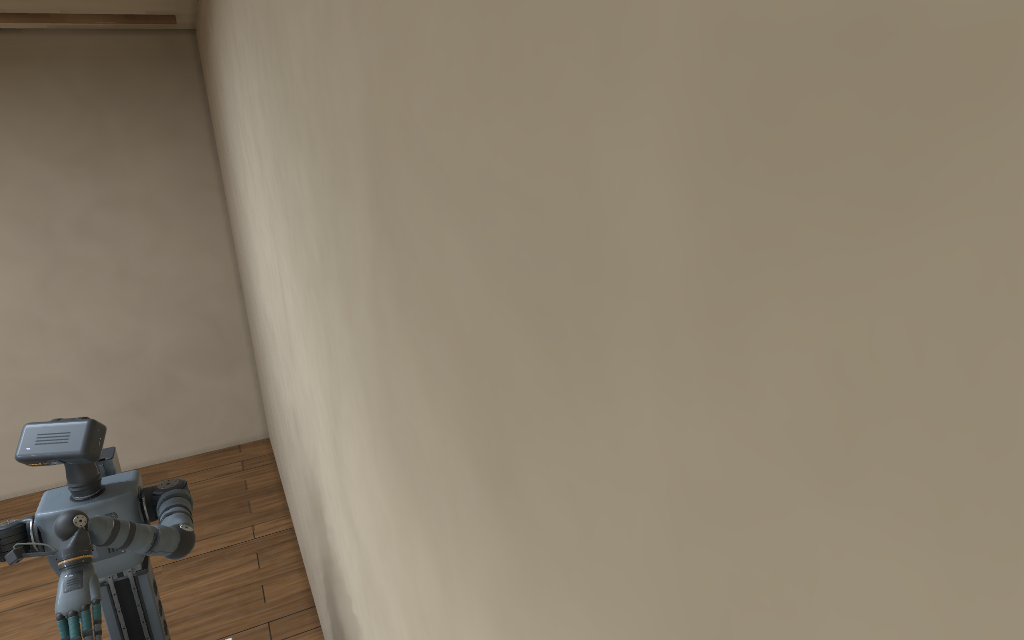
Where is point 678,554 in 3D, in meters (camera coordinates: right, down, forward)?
(0.069, 0.098, 0.271)

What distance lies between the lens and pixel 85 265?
393.4cm

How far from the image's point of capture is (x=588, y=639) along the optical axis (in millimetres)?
366

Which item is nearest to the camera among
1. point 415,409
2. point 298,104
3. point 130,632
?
point 415,409

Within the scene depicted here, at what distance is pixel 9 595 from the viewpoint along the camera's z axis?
124.65 inches

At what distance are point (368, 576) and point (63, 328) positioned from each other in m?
3.76

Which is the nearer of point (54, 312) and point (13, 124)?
point (13, 124)

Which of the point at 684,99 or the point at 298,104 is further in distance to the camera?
the point at 298,104

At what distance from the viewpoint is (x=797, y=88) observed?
0.590 ft

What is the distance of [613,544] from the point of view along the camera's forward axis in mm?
321

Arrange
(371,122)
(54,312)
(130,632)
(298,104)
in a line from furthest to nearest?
1. (54,312)
2. (130,632)
3. (298,104)
4. (371,122)

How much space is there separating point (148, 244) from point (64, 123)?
0.79 m

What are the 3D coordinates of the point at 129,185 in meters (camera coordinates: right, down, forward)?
(-2.310, -0.812, 3.935)

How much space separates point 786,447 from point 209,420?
481.4 cm

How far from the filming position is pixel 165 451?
14.388 feet

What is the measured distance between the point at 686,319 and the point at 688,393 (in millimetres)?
29

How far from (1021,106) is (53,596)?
4036 mm

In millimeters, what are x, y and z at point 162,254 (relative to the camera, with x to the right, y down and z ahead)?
(-2198, -412, 4099)

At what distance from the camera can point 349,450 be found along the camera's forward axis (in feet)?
3.60

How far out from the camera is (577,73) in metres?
0.28

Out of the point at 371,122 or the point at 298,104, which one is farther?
the point at 298,104

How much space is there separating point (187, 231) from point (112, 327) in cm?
75.3

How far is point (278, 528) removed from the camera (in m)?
3.58
